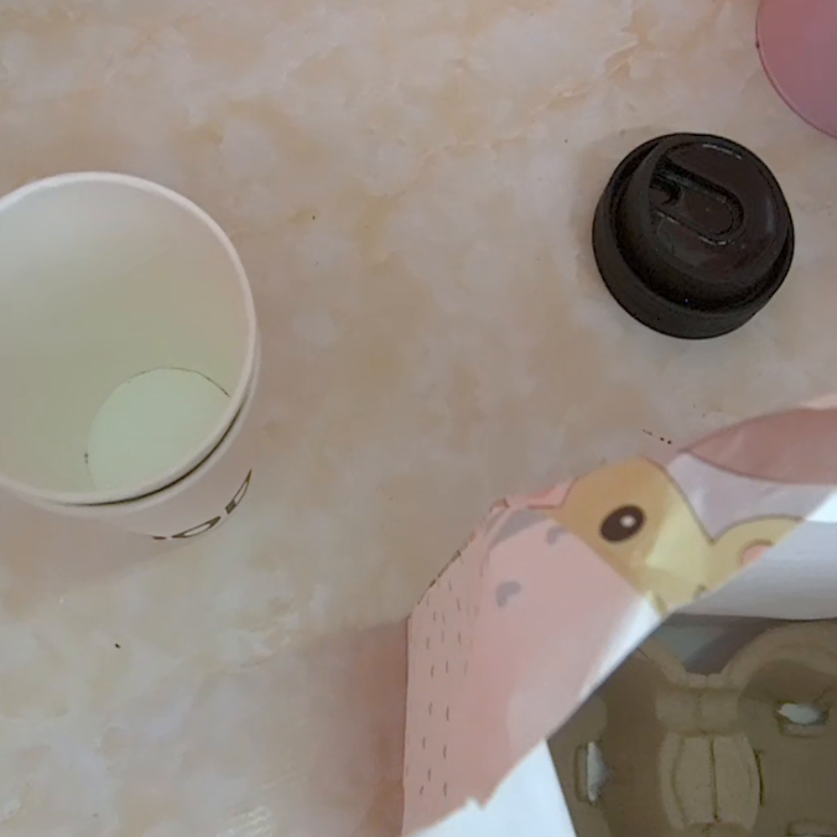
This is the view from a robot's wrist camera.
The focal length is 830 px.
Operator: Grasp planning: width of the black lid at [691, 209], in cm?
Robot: 9cm
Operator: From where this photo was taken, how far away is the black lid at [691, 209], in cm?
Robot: 37cm
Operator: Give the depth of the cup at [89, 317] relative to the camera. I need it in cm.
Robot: 28cm
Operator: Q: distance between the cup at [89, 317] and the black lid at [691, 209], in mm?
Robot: 253mm
